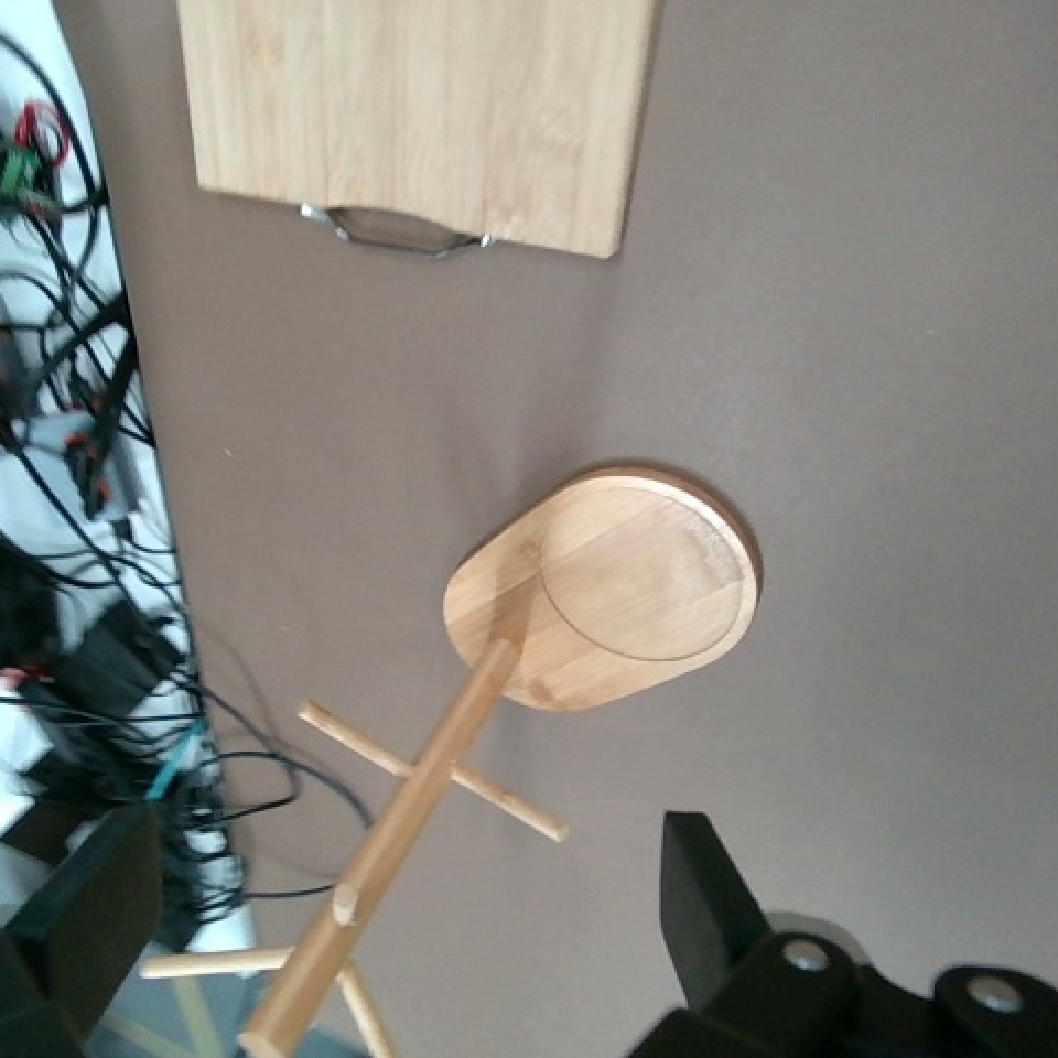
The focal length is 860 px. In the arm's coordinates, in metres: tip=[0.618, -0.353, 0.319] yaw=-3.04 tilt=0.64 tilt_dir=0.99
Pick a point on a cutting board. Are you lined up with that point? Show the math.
Cutting board: at (415, 113)
Going straight down, the gripper lands at: (724, 331)
Error right in the picture ≈ -0.154 m
Error up in the picture ≈ 0.093 m
Picture right, in the arm's axes = (cos(yaw), sin(yaw)) = (cos(-3.04), sin(-3.04)) = (-0.995, -0.101)
Picture up, in the arm's axes = (-sin(yaw), cos(yaw)) = (0.101, -0.995)
Move = error right × picture right + error up × picture up = -0.154 × (-0.995, -0.101) + 0.093 × (0.101, -0.995) = (0.163, -0.077) m
Goal = tip + move = (0.618, -0.353) + (0.163, -0.077) = (0.781, -0.430) m
Length of the move = √(0.163² + (-0.077)²) = 0.180 m
Lined up (within 0.02 m)? 0.180 ≥ 0.02, so no
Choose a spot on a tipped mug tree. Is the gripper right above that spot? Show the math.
Tipped mug tree: at (600, 591)
Going straight down, the gripper lands at: (724, 331)
Error right in the picture ≈ -0.048 m
Error up in the picture ≈ -0.166 m
Picture right, in the arm's axes = (cos(yaw), sin(yaw)) = (cos(-3.04), sin(-3.04)) = (-0.995, -0.101)
Picture up, in the arm's axes = (-sin(yaw), cos(yaw)) = (0.101, -0.995)
Move = error right × picture right + error up × picture up = -0.048 × (-0.995, -0.101) + (-0.166) × (0.101, -0.995) = (0.031, 0.170) m
Goal = tip + move = (0.618, -0.353) + (0.031, 0.170) = (0.649, -0.183) m
Length of the move = √(0.031² + 0.170²) = 0.173 m
Lined up (within 0.02 m)? 0.173 ≥ 0.02, so no
